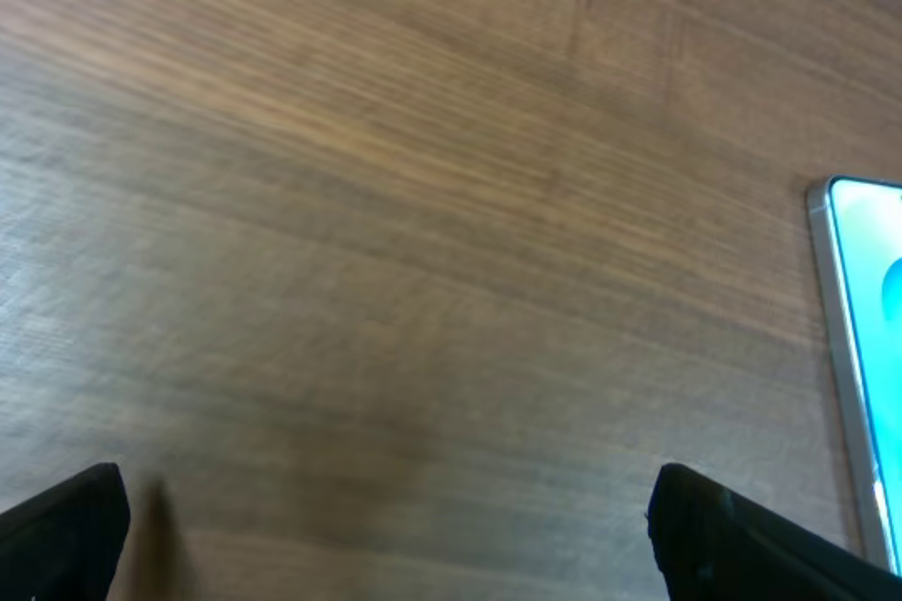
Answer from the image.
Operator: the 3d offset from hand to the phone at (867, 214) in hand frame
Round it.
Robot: Right by 16 centimetres, up by 2 centimetres and forward by 10 centimetres.
